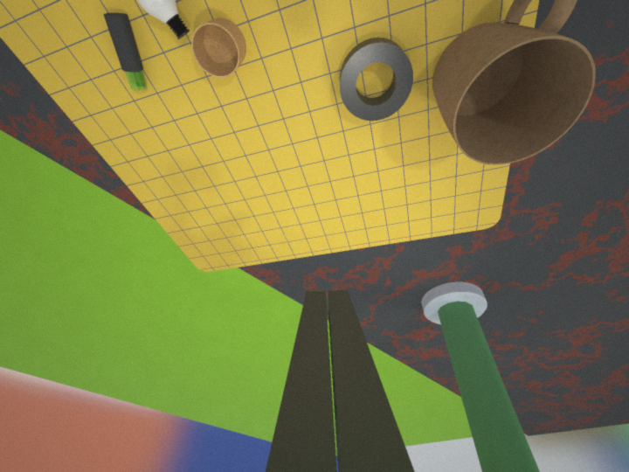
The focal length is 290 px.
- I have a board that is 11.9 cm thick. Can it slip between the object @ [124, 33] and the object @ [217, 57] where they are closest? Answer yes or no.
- no
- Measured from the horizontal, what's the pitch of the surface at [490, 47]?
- ~89 degrees
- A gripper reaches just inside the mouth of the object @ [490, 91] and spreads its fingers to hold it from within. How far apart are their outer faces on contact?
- ~7.5 cm
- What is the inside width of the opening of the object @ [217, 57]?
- ~3.4 cm
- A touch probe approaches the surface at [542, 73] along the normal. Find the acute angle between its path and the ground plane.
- ~4 degrees
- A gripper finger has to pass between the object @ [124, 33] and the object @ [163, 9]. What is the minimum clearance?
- ~2.1 cm
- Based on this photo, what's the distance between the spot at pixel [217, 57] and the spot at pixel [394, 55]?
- ~14.3 cm
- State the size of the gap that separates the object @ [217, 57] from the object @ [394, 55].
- ~7.9 cm
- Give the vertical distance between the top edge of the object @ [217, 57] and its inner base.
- ~2.3 cm
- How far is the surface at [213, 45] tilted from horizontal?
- ~0 degrees
